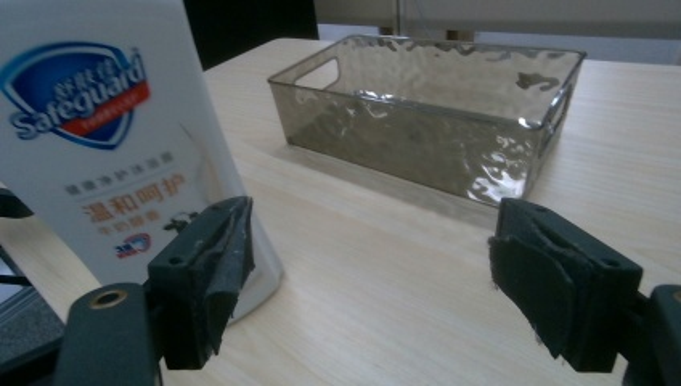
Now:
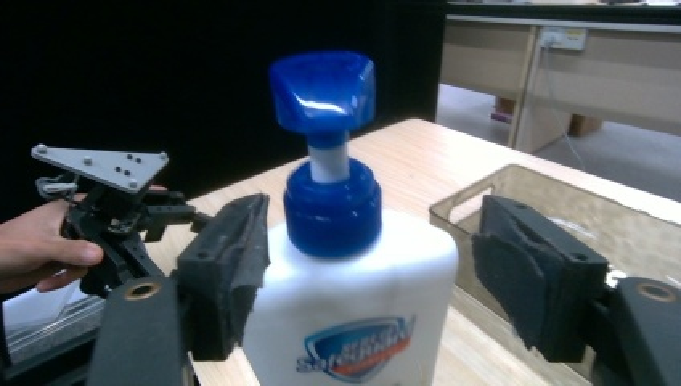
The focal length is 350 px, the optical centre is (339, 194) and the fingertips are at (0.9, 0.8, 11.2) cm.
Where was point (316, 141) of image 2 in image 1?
out of view
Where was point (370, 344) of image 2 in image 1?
[91, 86]
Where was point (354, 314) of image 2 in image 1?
[29, 33]
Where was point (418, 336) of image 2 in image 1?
[158, 84]
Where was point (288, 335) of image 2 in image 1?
out of view
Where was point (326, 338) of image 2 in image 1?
[22, 75]
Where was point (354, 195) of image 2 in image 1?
out of view
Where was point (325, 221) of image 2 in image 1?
out of view
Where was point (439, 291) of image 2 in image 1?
[166, 27]
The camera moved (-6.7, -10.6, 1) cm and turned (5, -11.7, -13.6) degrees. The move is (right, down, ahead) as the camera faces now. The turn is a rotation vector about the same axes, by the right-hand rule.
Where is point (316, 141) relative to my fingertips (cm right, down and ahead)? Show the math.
In image 1: out of view, so can't triangulate
Depth ≈ 10.5 cm
Right of the camera = (x − centre x) × depth / focal length = (316 − 339) × 10.5 / 350 = -0.7 cm
Down from the camera = (y − centre y) × depth / focal length = (141 − 194) × 10.5 / 350 = -1.6 cm
From the fingertips = (right, down, depth) − fingertips = (-0.7, -1.6, 10.5) − (0.9, 0.8, 11.2) = (-1.6, -2.4, -0.7) cm
Is that point where the fingertips would close? no
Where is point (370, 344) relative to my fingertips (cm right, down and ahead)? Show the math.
In image 1: (91, 86)
Lens distortion: small
With the camera's turn undone = (91, 86) rotated by (-5, 11.7, 13.6) degrees = (214, 88)
Shift in y = 88 − 344 = -256 px
Pixels from centre = 88 − 194 = -106 px
Depth = (focal length × move down − pixels from centre × move ahead) / shift = (350 × (-10.6) − (-106) × 1) / (-256) = (-3710 − (-106)) / (-256) = -3604 / (-256) = 14.1 cm
Right of the camera = (x − centre x) × depth / focal length = (370 − 339) × 14.1 / 350 = 1.2 cm
Down from the camera = (y − centre y) × depth / focal length = (344 − 194) × 14.1 / 350 = 6.0 cm
From the fingertips = (right, down, depth) − fingertips = (1.2, 6.0, 14.1) − (0.9, 0.8, 11.2) = (0.3, 5.2, 2.9) cm
Is that point where the fingertips would close? no
